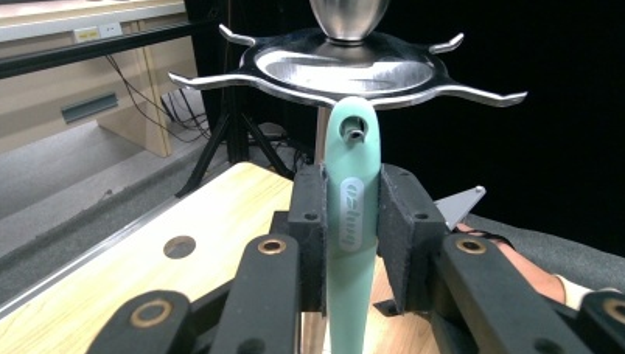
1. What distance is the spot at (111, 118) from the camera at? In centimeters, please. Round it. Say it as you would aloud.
One hundred eighty-five centimetres.
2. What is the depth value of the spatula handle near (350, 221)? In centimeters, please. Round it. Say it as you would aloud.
Eleven centimetres.
